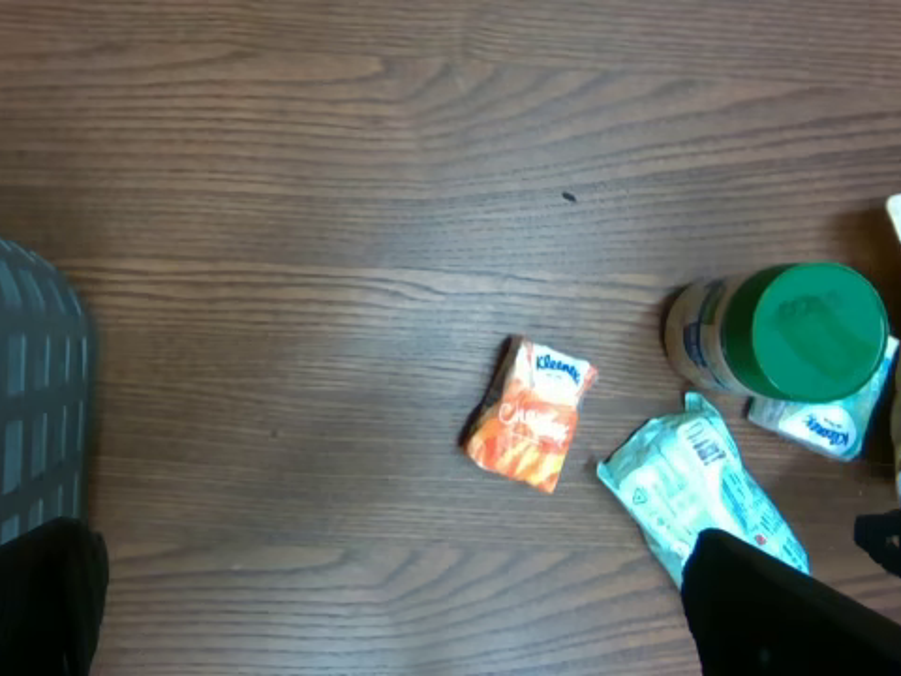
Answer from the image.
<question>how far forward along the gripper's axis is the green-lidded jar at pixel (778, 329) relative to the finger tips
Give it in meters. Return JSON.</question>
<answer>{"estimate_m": 0.181}</answer>
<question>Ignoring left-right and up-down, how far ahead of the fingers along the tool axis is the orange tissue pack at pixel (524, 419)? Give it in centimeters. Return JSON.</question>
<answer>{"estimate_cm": 20.4}</answer>
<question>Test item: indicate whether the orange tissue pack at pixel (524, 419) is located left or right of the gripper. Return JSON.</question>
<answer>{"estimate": "right"}</answer>
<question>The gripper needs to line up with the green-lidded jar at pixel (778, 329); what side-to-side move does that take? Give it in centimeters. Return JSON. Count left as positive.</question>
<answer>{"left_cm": -17.8}</answer>
